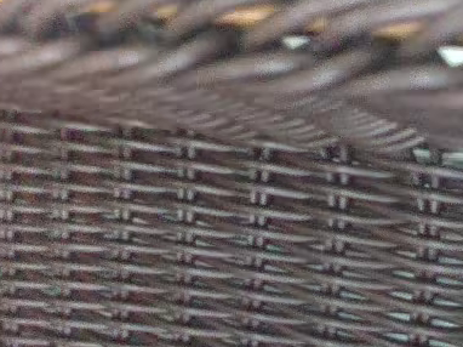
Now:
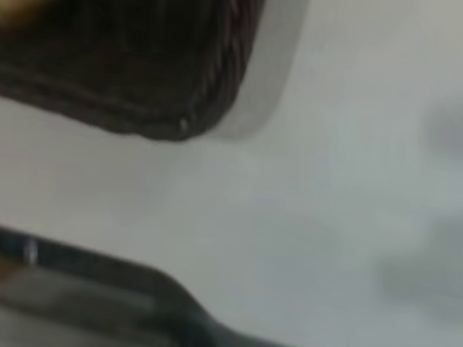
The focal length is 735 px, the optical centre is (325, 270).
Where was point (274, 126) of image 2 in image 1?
out of view
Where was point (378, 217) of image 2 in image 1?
out of view
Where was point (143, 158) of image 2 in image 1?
out of view
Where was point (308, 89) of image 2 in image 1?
out of view
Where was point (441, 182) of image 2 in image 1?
out of view
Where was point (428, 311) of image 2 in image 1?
out of view
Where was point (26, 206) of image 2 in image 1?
out of view
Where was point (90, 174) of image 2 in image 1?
out of view
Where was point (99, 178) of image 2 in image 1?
out of view
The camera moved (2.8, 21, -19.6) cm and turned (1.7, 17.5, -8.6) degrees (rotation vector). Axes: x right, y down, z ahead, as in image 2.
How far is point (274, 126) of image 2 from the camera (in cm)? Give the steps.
Same point in image 1: out of view, so can't triangulate
Estimated depth ≈ 41.8 cm
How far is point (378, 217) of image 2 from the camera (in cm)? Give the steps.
Same point in image 1: out of view, so can't triangulate
Estimated depth ≈ 42.2 cm
